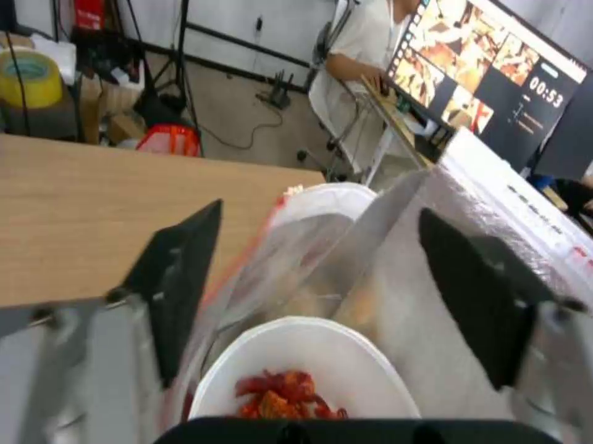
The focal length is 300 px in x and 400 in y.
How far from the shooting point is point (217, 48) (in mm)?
2850

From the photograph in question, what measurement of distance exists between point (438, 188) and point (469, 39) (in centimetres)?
113.1

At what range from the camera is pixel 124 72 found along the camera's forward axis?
1.89 metres

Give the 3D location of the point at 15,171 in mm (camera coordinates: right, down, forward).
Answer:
(-435, -56, 462)

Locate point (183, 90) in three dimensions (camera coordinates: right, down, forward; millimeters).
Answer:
(-806, -691, 2137)

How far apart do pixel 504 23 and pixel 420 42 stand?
290mm

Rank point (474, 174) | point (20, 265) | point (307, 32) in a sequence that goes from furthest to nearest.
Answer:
point (307, 32)
point (20, 265)
point (474, 174)

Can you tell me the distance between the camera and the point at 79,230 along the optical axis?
1.477 ft

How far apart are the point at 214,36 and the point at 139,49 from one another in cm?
79.1

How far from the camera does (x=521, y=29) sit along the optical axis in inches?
42.97

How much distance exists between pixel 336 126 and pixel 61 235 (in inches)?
65.46

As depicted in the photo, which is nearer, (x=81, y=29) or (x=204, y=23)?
(x=81, y=29)

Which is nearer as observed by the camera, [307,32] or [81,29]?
[81,29]

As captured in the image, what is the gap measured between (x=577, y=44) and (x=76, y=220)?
5.27 metres

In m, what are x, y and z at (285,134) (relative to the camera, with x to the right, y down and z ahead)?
(-0.101, -0.582, 2.729)

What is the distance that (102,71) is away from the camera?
1773 mm

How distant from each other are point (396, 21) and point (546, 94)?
983 millimetres

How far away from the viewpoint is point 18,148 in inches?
19.19

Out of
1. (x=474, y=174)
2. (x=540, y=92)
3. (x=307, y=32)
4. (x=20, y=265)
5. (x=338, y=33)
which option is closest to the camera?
(x=474, y=174)

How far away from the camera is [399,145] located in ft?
4.87

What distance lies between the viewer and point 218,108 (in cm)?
254.0

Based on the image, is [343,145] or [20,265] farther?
[343,145]

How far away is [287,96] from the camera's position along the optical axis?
3.14 meters
